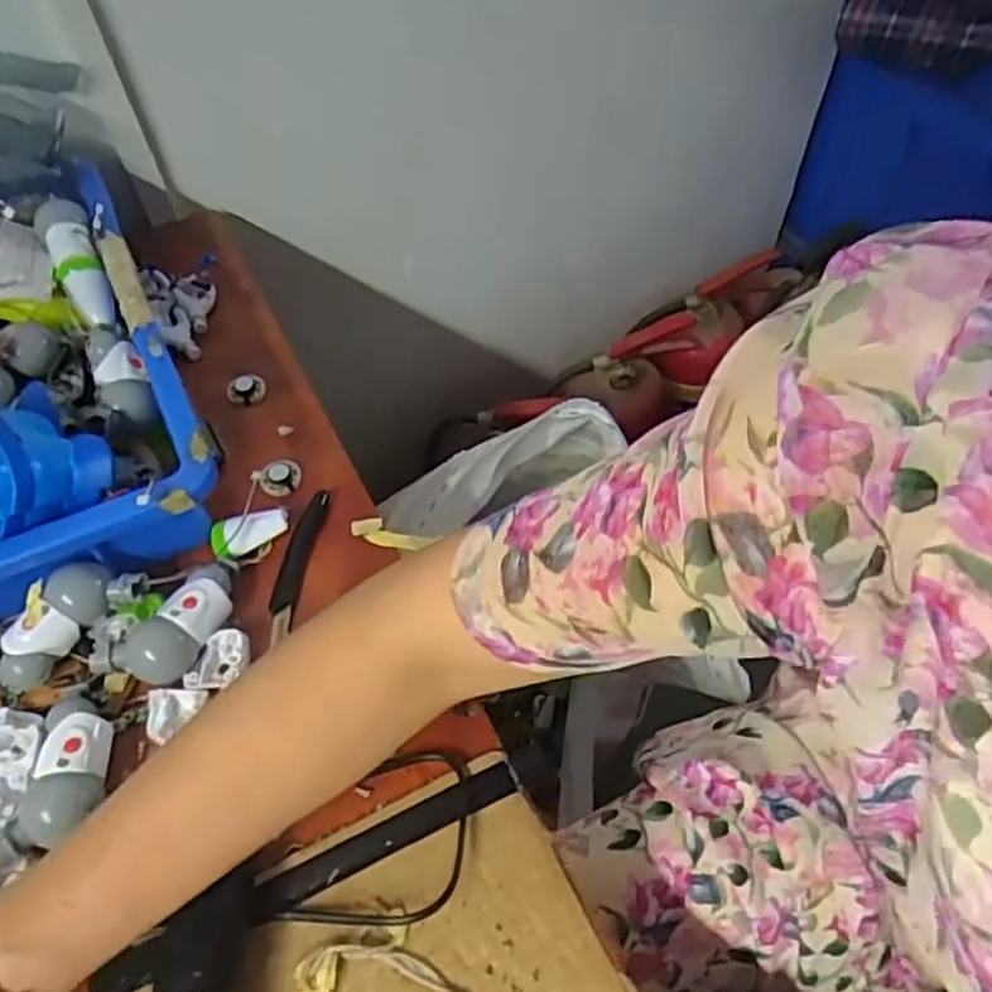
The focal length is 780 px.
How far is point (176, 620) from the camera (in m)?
0.424
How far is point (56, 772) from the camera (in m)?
0.379
